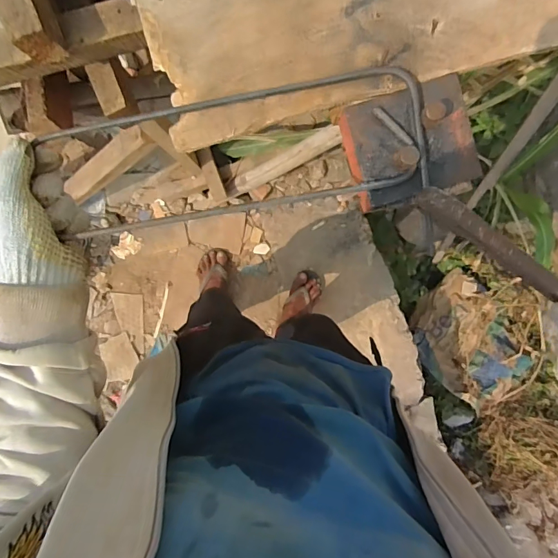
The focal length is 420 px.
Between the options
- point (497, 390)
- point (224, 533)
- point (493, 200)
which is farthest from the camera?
point (497, 390)

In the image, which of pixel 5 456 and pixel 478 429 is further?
pixel 478 429

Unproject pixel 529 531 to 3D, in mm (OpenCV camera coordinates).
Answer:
(1115, 1123, 1884)

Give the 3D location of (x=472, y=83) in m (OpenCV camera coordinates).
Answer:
(0.402, -0.406, 0.878)

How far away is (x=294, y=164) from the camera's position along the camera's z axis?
1221 mm

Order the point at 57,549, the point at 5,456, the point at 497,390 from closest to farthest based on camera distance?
the point at 57,549, the point at 5,456, the point at 497,390

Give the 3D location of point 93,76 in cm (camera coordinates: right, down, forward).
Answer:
(-21.2, -23.2, 48.5)

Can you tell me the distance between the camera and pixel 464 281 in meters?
1.777

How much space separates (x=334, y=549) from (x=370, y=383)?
30.2 centimetres

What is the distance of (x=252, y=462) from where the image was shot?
0.329 metres

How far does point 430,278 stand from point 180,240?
3.536 feet

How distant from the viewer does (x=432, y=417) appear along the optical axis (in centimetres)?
140.9

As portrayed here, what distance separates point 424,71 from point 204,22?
0.633 feet

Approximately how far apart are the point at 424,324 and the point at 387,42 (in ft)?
4.876

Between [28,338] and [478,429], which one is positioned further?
[478,429]

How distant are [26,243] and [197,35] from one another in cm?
22.6

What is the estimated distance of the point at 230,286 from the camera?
1.400 m

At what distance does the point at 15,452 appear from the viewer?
338 millimetres

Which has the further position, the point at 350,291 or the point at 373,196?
the point at 350,291

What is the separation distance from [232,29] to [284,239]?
1.020m

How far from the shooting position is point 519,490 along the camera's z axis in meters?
1.875

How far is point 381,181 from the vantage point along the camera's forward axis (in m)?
0.359

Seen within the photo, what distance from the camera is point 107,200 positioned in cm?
136.1
